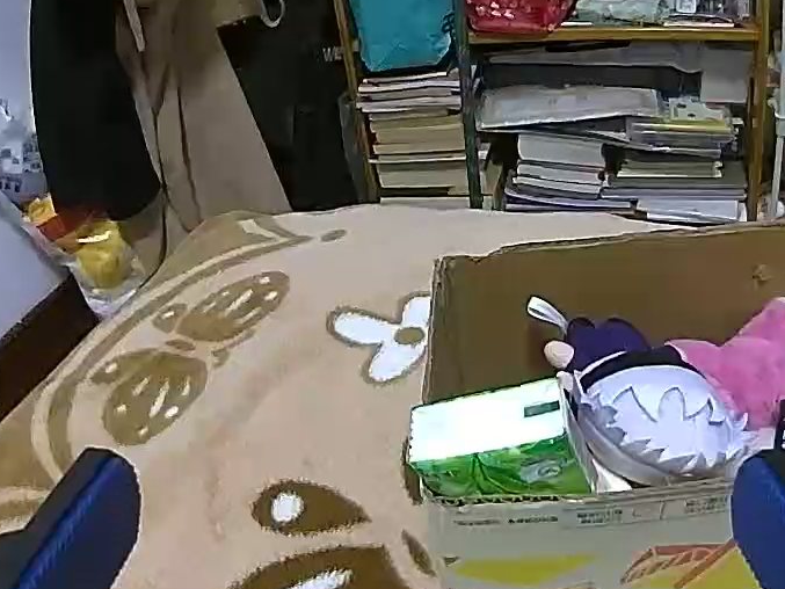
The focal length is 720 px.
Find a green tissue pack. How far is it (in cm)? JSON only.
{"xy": [500, 440], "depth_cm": 21.6}
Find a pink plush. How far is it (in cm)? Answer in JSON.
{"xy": [749, 358], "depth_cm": 31.4}
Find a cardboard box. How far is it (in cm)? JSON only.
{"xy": [703, 550], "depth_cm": 24.3}
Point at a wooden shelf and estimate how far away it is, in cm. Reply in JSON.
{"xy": [602, 35], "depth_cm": 104.1}
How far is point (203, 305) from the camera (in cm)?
55.7
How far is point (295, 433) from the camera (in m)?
0.395
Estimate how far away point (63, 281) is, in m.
1.260
